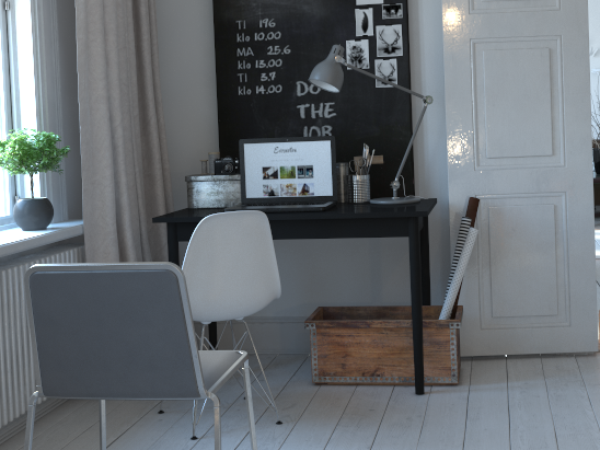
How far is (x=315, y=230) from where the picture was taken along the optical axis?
13.3 ft

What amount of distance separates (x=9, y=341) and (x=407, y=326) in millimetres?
1603

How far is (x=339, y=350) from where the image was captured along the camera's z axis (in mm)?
4200

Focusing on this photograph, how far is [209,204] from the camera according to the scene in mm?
4492

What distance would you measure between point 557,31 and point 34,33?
2.31 metres

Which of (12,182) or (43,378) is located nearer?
(43,378)

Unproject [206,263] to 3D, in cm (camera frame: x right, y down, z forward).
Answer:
(-34, 14, 353)

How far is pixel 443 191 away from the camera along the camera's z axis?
4.64 meters

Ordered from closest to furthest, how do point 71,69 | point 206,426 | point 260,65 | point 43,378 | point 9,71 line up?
1. point 43,378
2. point 206,426
3. point 9,71
4. point 71,69
5. point 260,65

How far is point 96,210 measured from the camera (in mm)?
4119

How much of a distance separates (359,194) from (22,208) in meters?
1.47

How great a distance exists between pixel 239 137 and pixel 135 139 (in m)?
0.57

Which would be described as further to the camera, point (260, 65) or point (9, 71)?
point (260, 65)

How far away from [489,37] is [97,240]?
1.97 meters

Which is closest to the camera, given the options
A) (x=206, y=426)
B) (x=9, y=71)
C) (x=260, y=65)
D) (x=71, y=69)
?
(x=206, y=426)

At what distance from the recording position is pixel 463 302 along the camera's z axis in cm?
451

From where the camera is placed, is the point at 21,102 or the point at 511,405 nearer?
the point at 511,405

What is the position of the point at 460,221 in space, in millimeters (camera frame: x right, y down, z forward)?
(740, -16, 4470)

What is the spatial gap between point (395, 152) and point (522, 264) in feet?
2.58

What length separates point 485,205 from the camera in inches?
176

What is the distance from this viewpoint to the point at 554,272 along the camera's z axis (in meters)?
4.48

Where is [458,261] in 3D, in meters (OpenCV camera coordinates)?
(0.70, 0.16, 4.31)

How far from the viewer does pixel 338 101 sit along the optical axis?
463cm
